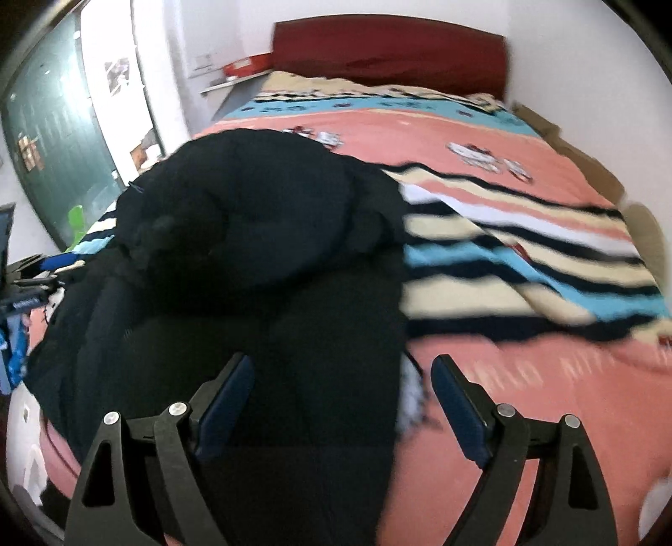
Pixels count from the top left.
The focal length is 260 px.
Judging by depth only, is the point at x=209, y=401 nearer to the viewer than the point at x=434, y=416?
Yep.
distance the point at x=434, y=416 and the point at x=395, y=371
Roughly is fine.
48 mm.
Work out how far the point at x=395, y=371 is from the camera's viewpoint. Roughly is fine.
178 mm.
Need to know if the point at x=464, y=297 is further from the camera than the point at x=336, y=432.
Yep.
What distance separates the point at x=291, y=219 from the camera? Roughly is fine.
231 mm.
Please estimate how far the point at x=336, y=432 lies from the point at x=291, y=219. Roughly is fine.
182 mm.
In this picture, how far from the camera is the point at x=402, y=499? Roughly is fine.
132 mm.
